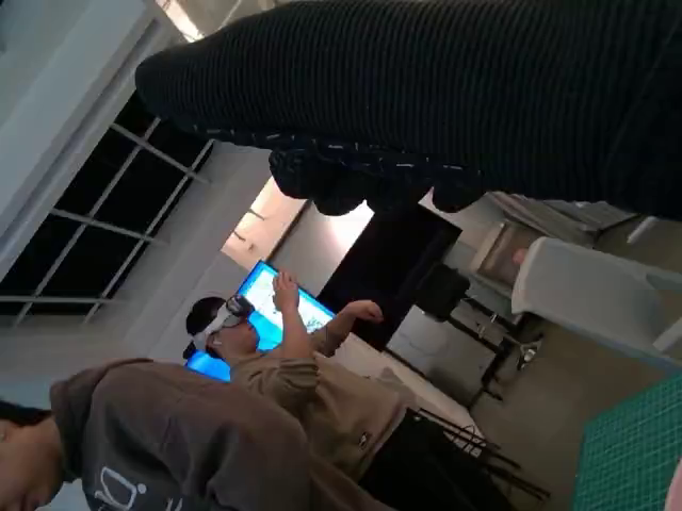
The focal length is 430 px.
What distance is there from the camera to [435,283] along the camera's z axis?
152.51 inches

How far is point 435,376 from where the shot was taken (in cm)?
434.3

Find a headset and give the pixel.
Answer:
(227, 315)

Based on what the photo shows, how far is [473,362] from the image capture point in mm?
4357
